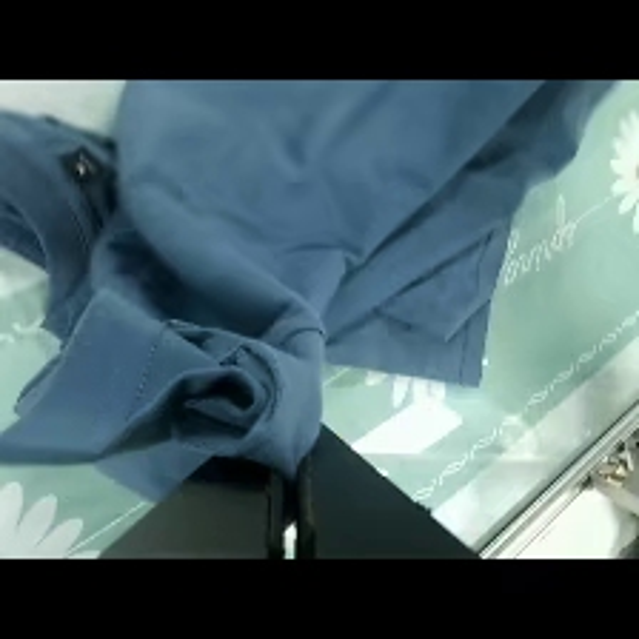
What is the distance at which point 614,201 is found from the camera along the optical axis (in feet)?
1.956

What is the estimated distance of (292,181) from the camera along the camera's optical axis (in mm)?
410

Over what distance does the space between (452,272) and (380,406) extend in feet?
0.368

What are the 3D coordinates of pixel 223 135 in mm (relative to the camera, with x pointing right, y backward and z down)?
(-41, -384, -109)

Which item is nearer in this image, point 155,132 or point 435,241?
point 155,132

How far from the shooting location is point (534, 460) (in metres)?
0.549

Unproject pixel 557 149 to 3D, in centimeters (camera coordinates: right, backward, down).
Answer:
(20.0, -52.6, -13.9)

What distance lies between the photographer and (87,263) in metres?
0.337

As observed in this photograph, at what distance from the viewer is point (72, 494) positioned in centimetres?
35.0

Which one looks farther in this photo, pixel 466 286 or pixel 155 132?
pixel 466 286

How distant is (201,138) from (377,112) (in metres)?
0.130

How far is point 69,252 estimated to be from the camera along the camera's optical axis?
13.08 inches

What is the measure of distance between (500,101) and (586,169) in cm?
13.5

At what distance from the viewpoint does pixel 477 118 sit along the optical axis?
1.578ft

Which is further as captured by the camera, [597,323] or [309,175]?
[597,323]

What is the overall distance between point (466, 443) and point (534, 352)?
0.100 meters

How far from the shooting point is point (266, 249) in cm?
39.6

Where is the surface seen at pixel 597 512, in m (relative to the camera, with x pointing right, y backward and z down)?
(0.260, -0.593, 0.158)

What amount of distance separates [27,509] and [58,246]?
13.0 centimetres

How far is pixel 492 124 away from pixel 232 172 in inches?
8.21

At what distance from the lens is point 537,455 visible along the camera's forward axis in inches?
21.69
